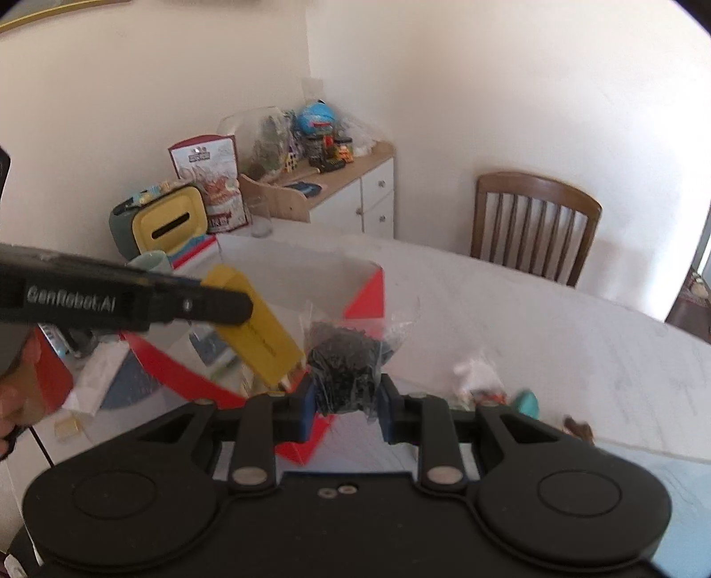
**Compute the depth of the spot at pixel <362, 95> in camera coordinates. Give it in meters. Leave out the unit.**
1.062

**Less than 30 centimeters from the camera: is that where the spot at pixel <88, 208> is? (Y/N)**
N.

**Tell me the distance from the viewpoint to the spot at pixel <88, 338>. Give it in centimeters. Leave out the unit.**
43.3

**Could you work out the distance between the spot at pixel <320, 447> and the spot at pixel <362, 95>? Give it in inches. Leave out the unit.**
46.7

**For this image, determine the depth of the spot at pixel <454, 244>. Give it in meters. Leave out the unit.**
1.261

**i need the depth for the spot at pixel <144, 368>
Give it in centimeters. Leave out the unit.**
40.2

